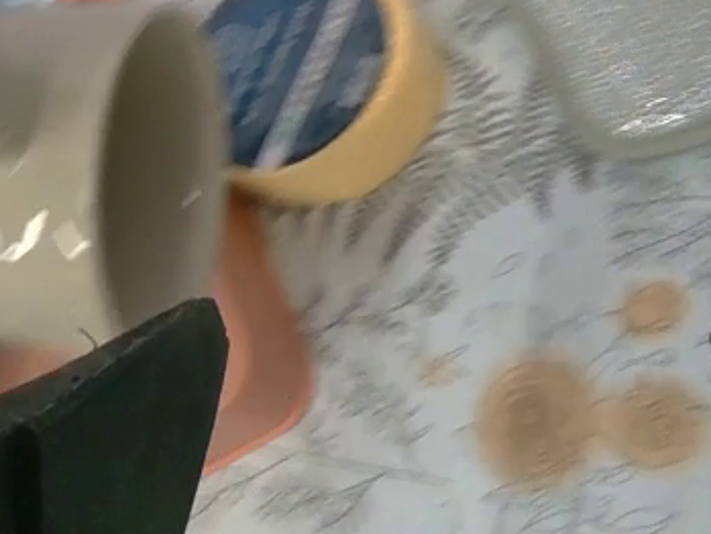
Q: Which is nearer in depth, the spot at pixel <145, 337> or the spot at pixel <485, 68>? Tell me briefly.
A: the spot at pixel <145, 337>
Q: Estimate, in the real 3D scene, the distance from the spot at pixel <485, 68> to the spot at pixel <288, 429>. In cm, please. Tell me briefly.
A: Straight line: 16.2 centimetres.
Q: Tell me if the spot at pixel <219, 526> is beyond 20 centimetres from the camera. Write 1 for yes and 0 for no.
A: 1
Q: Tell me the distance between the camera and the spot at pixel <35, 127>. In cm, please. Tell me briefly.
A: Roughly 19.1 centimetres.
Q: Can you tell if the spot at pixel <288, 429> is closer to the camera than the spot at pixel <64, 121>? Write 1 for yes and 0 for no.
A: 0
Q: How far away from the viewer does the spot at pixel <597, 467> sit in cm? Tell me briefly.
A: 28.8 centimetres from the camera.
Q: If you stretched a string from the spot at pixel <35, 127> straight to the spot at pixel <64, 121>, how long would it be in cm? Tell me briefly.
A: It comes to 0.6 centimetres.
